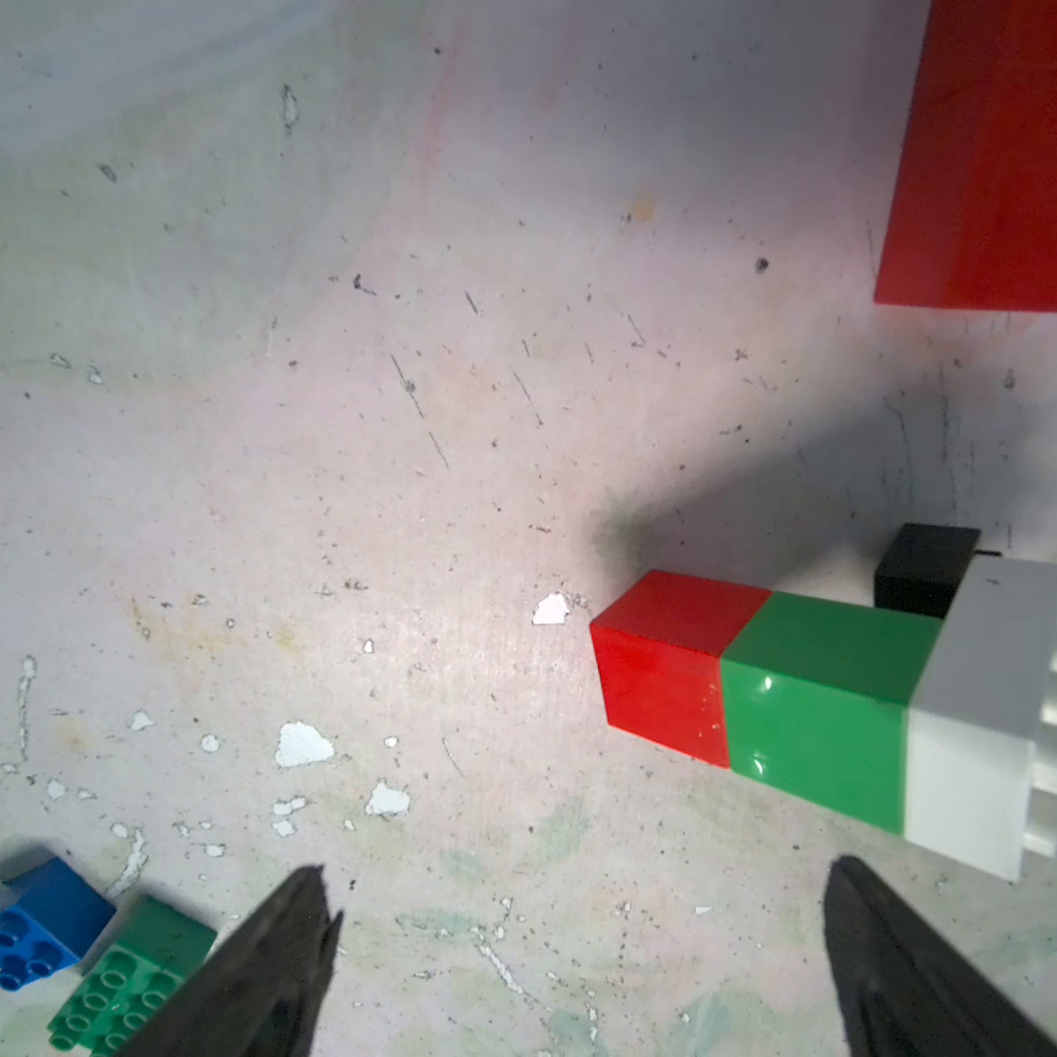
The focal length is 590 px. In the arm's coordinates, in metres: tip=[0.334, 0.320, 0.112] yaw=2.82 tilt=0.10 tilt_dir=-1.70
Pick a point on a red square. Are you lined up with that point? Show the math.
Red square: pixel (663, 632)
Where the gripper would land: (573, 600)
Error right in the picture ≈ 0.022 m
Error up in the picture ≈ 0.015 m, ignoring height (the point only appears below the landing spot because of the viewpoint)
Picture right, in the arm's axes = (cos(yaw), sin(yaw)) = (cos(2.82), sin(2.82)) = (-0.949, 0.316)
Picture up, in the arm's axes = (-sin(yaw), cos(yaw)) = (-0.316, -0.949)
Move = error right × picture right + error up × picture up = 0.022 × (-0.949, 0.316) + 0.015 × (-0.316, -0.949) = (-0.026, -0.007) m
Target = tip + move = (0.334, 0.320) + (-0.026, -0.007) = (0.308, 0.313) m
Length of the move = √((-0.026)² + (-0.007)²) = 0.027 m
Lined up (within 0.02 m)? 0.027 ≥ 0.02, so no
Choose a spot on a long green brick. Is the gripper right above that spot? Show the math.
Long green brick: pixel (158, 952)
Where the gripper would land: (573, 600)
Error right in the picture ≈ -0.157 m
Error up in the picture ≈ -0.134 m
Picture right, in the arm's axes = (cos(yaw), sin(yaw)) = (cos(2.82), sin(2.82)) = (-0.949, 0.316)
Picture up, in the arm's axes = (-sin(yaw), cos(yaw)) = (-0.316, -0.949)
Move = error right × picture right + error up × picture up = -0.157 × (-0.949, 0.316) + (-0.134) × (-0.316, -0.949) = (0.191, 0.078) m
Target = tip + move = (0.334, 0.320) + (0.191, 0.078) = (0.525, 0.398) m
Length of the move = √(0.191² + 0.078²) = 0.206 m
Lined up (within 0.02 m)? 0.206 ≥ 0.02, so no
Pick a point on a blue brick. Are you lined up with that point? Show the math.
Blue brick: pixel (40, 919)
Where the gripper would land: (573, 600)
Error right in the picture ≈ -0.193 m
Error up in the picture ≈ -0.115 m
Picture right, in the arm's axes = (cos(yaw), sin(yaw)) = (cos(2.82), sin(2.82)) = (-0.949, 0.316)
Picture up, in the arm's axes = (-sin(yaw), cos(yaw)) = (-0.316, -0.949)
Move = error right × picture right + error up × picture up = -0.193 × (-0.949, 0.316) + (-0.115) × (-0.316, -0.949) = (0.219, 0.048) m
Target = tip + move = (0.334, 0.320) + (0.219, 0.048) = (0.553, 0.368) m
Length of the move = √(0.219² + 0.048²) = 0.224 m
Lined up (within 0.02 m)? 0.224 ≥ 0.02, so no
